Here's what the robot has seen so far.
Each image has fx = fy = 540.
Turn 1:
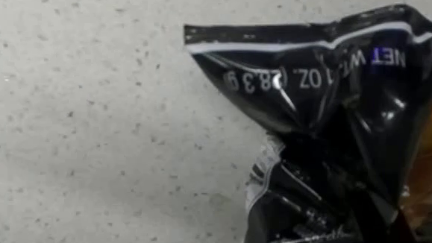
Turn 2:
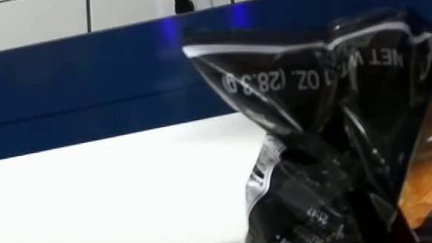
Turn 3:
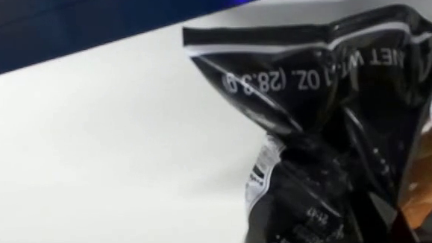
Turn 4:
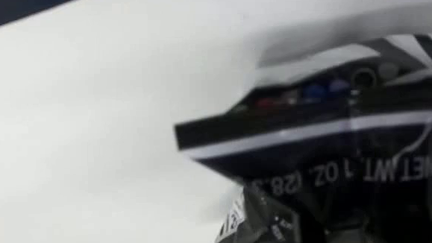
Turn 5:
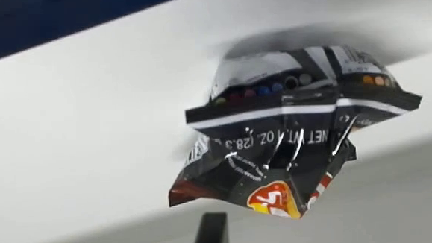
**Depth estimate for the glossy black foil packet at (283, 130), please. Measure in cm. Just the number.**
25.0

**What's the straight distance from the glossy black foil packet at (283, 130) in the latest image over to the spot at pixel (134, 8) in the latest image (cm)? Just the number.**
8.4

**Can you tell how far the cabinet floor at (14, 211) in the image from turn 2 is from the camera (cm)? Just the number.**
37.5

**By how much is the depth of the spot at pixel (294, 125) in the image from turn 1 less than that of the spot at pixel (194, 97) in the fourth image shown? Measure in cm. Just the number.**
3.6

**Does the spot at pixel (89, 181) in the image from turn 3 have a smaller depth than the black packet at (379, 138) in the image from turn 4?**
No.

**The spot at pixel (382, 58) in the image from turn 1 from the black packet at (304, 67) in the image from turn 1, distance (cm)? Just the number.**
2.1

